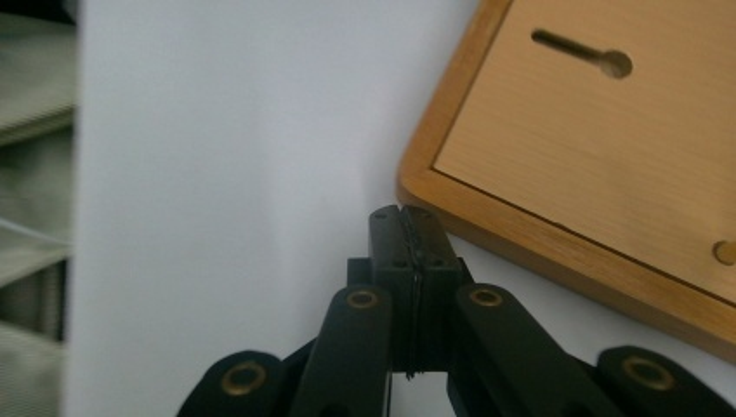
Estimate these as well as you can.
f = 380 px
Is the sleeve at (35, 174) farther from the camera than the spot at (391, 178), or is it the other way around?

sleeve at (35, 174)

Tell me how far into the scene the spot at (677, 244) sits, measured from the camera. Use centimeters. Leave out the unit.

9.8

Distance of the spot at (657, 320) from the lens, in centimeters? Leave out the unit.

10.0

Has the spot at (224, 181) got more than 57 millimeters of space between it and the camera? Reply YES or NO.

YES

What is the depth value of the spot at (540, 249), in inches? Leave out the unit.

3.9

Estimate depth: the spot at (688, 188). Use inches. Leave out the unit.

4.0

